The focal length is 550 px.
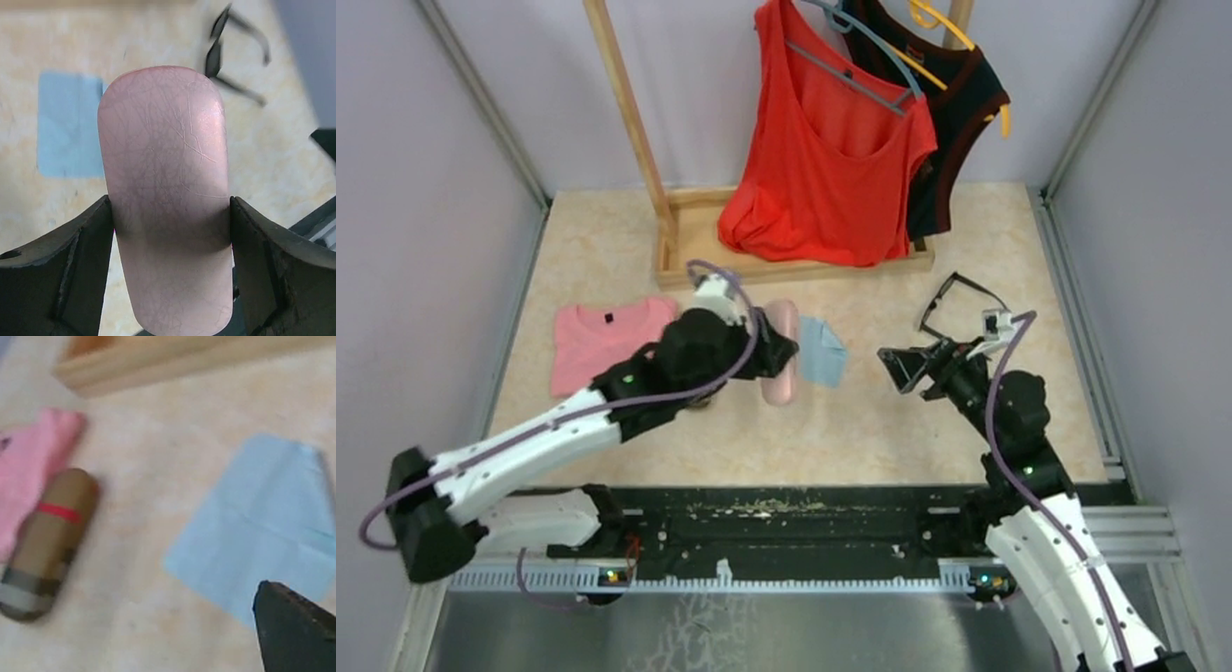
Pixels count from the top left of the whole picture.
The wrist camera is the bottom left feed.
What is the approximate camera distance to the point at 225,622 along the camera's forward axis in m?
0.39

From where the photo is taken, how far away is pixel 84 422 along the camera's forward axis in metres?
0.63

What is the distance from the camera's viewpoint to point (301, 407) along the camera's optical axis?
443mm

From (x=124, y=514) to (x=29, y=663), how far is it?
161 millimetres

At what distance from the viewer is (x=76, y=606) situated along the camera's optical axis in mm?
488

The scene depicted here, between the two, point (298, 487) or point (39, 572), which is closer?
point (298, 487)

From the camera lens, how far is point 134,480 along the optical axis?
52.7 cm

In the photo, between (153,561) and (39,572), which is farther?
(39,572)

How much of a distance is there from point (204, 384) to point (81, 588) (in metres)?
0.23

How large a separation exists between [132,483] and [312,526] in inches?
7.88

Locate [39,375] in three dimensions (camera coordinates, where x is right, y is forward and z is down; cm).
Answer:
(-18.1, 77.3, -18.1)

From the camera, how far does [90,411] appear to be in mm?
639

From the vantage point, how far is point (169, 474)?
500 millimetres

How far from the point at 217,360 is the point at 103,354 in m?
0.13

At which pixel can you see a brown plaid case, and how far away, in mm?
[45, 541], 505 mm

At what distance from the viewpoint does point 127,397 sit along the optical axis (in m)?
0.60

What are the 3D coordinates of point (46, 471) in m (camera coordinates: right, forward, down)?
(-0.131, 0.590, -0.035)
